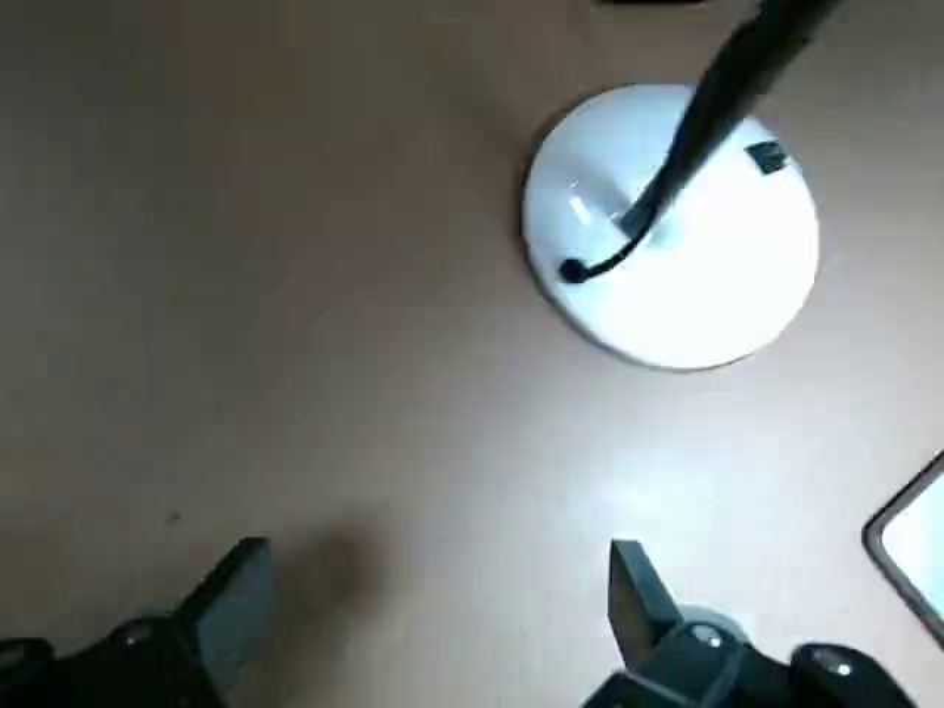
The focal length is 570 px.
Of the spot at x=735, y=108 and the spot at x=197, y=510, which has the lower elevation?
spot at x=197, y=510
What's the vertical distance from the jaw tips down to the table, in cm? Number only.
7.6
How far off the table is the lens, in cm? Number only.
24.0
